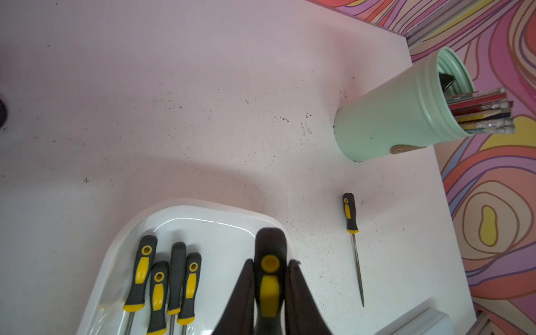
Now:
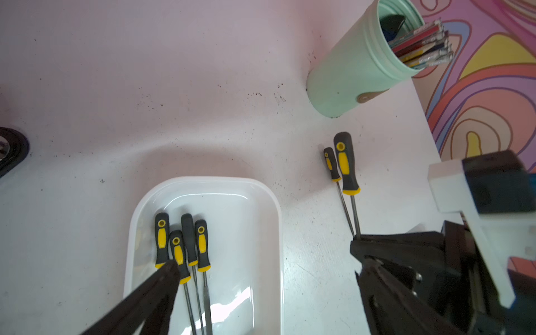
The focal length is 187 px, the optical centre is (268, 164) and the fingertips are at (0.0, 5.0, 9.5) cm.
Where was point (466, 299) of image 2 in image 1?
out of view
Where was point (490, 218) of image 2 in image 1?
out of view
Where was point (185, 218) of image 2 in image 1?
[177, 249]
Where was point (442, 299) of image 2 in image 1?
out of view
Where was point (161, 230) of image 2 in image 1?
[144, 259]
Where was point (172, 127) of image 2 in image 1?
[185, 134]
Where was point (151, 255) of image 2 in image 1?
[122, 291]
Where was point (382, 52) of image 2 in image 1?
[437, 108]
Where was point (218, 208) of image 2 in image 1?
[220, 241]
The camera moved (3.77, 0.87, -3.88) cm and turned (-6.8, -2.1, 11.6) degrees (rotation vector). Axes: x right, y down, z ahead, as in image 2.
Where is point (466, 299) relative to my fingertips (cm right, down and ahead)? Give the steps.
Match in image 1: out of view, so can't triangulate
Depth ≈ 15.2 cm
Right of the camera ≈ 16.1 cm
Down from the camera ≈ 10.3 cm
From the fingertips = (right, down, depth) - fingertips = (16.1, 10.3, 15.2) - (0.0, 5.0, 9.5) = (16.1, 5.3, 5.7) cm
Is that point where the fingertips would close? no
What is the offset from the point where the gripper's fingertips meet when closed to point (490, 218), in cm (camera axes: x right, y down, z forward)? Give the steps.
Match in image 1: out of view, so can't triangulate
Depth ≈ 13.2 cm
Right of the camera ≈ 15.7 cm
Down from the camera ≈ 3.5 cm
From the fingertips = (right, down, depth) - fingertips = (15.7, 3.5, 13.2) - (0.0, 5.0, 9.5) = (15.7, -1.5, 3.7) cm
Is that point where the fingertips would close? no
